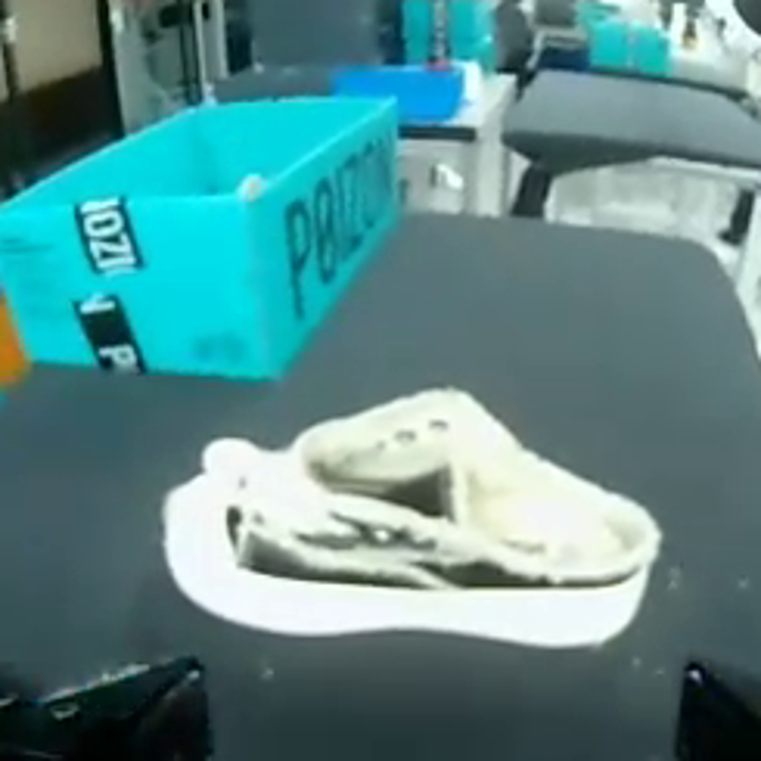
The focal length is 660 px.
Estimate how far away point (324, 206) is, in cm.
54.9
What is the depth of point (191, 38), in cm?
293.9
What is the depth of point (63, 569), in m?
0.365
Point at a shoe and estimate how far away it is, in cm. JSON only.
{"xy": [405, 517], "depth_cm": 27.1}
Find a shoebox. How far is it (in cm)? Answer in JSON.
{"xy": [184, 253], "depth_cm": 45.1}
